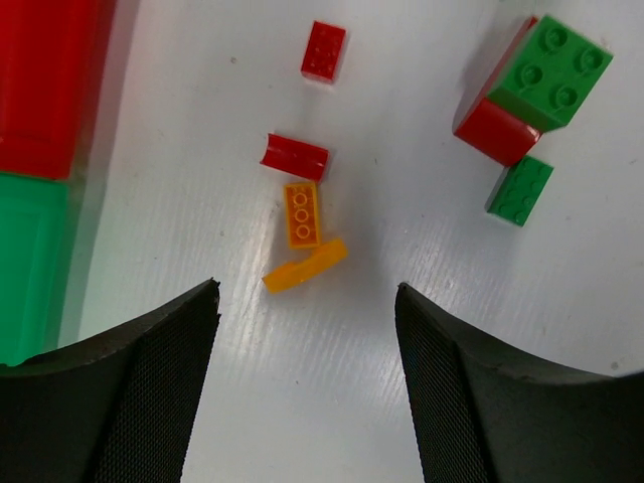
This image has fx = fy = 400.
With the gripper opened to 3 centimetres, will the red brick fit between the fingers? Answer yes or no. Answer: yes
How long does the red brick measure from end to end? Write numbers in words. Answer: three centimetres
Estimate the camera's range to the red bin. Write numbers in words. Answer: seventeen centimetres
From where this photo was taken, how far away is the red brick? Write numbers in words. Answer: nineteen centimetres
